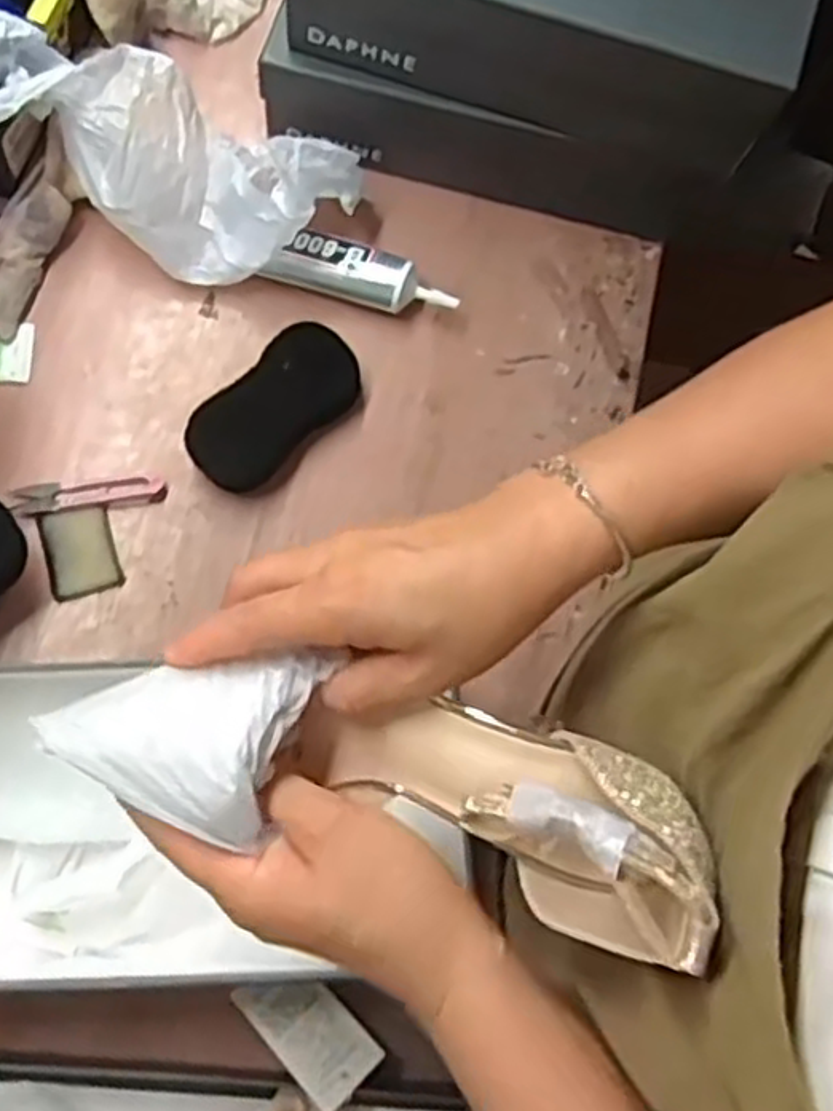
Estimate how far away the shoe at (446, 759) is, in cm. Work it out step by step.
Edges: (34, 720), (717, 905)
True size across the view ≈ 26.4 cm
Apparent size = √((717 - 34)² + (905 - 720)²) = 708 px
Focal length ≈ 1000 px
Distance = focal length × true size / apparent size = 1000 × 26.4 / 708 = 37.3 cm
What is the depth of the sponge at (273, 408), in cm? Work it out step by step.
Edges: (203, 476), (348, 345)
True size across the view ≈ 13.0 cm
Apparent size = √((348 - 203)² + (476 - 345)²) = 195 px
Distance = focal length × true size / apparent size = 1000 × 13.0 / 195 = 66.7 cm
